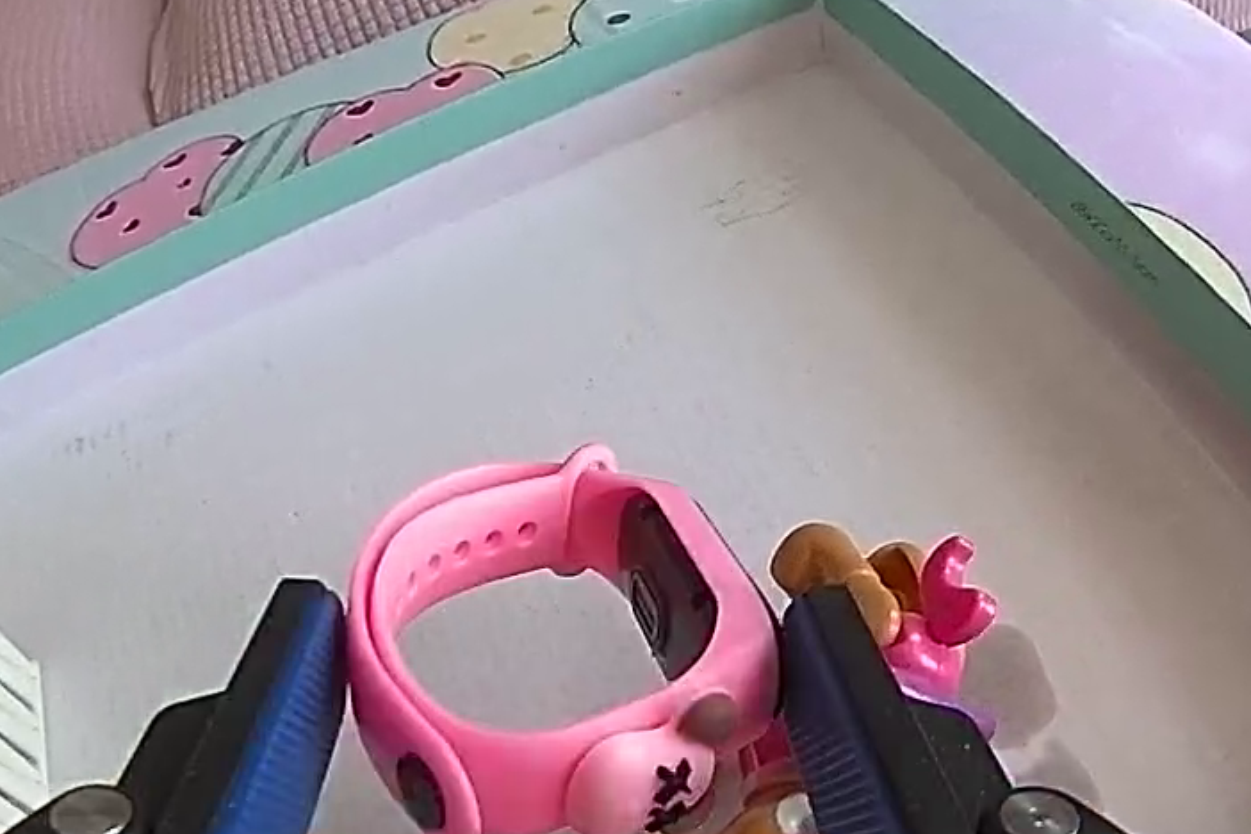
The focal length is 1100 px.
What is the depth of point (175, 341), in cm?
26.5
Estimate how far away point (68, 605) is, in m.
0.221
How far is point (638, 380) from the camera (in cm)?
22.3
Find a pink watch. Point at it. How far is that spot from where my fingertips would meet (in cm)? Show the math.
Where the fingertips would meet: at (559, 621), depth ≈ 12.9 cm
Pink watch: at (624, 770), depth ≈ 9.9 cm
Ahead = object depth - fingertip depth = 9.9 - 12.9 = -3.0 cm
Right of the fingertips ≈ 0.6 cm
Down from the fingertips ≈ 0.7 cm
Distance = √(ahead² + right² + down²) = √((-3.0)² + 0.6² + 0.7²) = 3.1 cm
